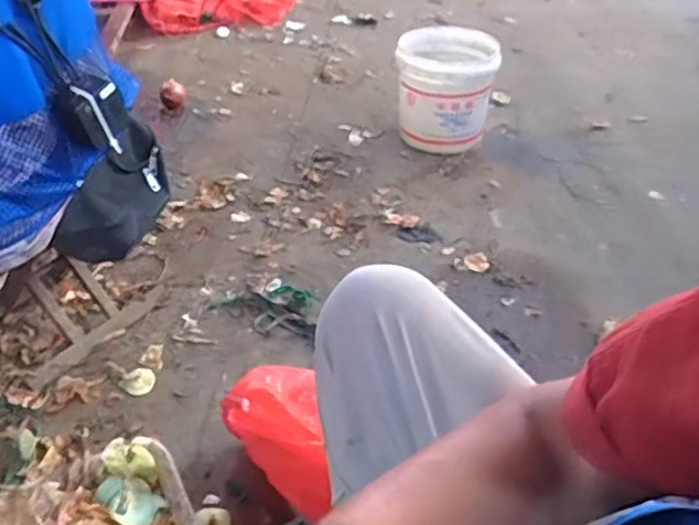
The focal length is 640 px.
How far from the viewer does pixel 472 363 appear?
1.675 feet

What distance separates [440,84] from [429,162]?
7.77 inches

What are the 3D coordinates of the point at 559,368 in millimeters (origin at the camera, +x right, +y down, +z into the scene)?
(354, 179, 1083)

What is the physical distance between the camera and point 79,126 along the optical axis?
861 millimetres

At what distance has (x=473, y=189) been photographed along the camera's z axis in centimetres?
154.7

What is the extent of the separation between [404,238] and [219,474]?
644 millimetres

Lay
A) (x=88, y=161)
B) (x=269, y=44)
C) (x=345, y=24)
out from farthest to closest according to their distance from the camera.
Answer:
(x=345, y=24) → (x=269, y=44) → (x=88, y=161)

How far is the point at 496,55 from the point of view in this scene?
166.7 cm

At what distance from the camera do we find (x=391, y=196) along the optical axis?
4.875 ft

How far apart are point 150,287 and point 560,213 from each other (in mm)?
917

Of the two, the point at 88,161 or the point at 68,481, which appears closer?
the point at 68,481

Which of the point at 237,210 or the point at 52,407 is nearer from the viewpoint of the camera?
the point at 52,407

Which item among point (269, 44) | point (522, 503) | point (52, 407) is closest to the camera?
point (522, 503)

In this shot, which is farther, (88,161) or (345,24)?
(345,24)

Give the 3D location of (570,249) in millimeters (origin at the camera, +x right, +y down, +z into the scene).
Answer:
(472, -27, 1374)

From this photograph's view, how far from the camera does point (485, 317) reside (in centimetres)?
116.5

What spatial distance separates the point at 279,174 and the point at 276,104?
1.351 feet

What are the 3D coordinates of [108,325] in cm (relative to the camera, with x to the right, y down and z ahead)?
(-42.2, 11.1, 112.6)

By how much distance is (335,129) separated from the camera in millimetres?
1755

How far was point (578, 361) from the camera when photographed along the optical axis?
3.587 feet

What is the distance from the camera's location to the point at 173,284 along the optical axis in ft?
4.027

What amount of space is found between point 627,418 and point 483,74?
1421 mm

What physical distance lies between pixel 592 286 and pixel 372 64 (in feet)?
4.061
